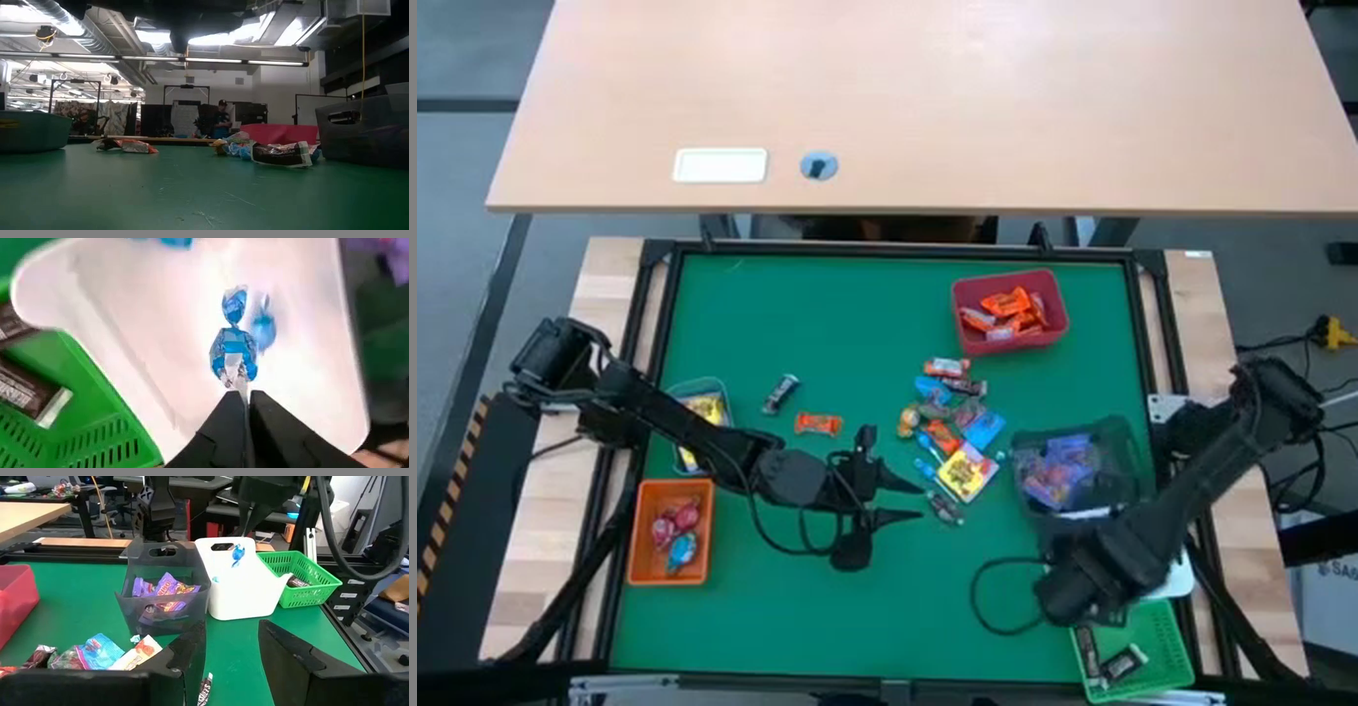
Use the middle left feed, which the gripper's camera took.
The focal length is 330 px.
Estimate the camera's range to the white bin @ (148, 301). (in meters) 0.224 meters
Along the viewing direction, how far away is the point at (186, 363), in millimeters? 253 millimeters
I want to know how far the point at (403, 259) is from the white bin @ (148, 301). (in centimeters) 17.1 centimeters
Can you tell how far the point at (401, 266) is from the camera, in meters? 0.215 meters
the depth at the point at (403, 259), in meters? 0.209 meters
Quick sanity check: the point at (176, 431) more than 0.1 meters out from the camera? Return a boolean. true
